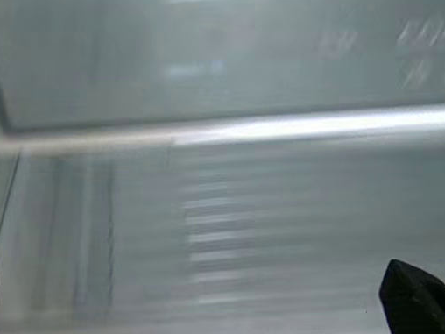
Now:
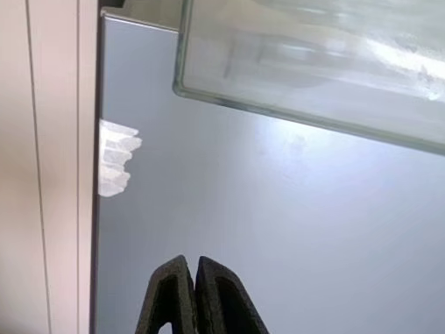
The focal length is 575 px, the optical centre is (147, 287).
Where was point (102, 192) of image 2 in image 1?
out of view
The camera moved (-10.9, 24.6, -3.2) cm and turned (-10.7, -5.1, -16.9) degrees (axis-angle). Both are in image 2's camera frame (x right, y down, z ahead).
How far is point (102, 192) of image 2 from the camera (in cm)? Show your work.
In image 1: out of view, so can't triangulate
Depth ~ 59.3 cm
